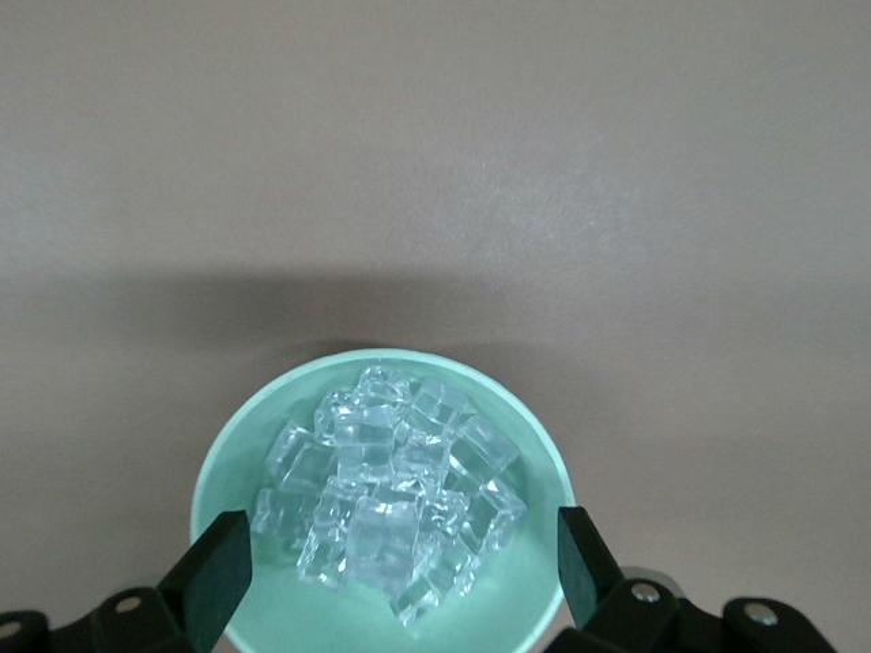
For a grab at the centre of this view, which way should the robot correct to get the bowl near x=286, y=615, left or right?
Left
If the bowl near x=286, y=615 gets towed away from the middle of the image, which side goes first, right or left?
Left
